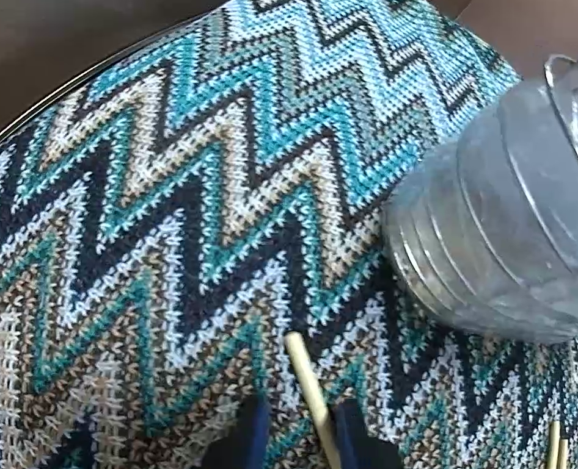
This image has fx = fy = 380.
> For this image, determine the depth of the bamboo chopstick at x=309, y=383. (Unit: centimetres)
Relative to the camera, the bamboo chopstick at x=309, y=383 sits at a depth of 12.0 centimetres.
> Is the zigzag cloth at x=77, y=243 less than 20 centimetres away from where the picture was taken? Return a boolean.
true
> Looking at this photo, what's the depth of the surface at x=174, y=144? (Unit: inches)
The camera sees the surface at x=174, y=144 at a depth of 5.7 inches.
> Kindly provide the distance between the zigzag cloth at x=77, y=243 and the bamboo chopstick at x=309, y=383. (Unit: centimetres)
The real-world distance between the zigzag cloth at x=77, y=243 and the bamboo chopstick at x=309, y=383 is approximately 9.6 centimetres.
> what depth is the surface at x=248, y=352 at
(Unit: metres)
From where the picture was taken, the surface at x=248, y=352 is about 0.120 metres away.
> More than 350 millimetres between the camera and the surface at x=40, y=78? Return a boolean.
false
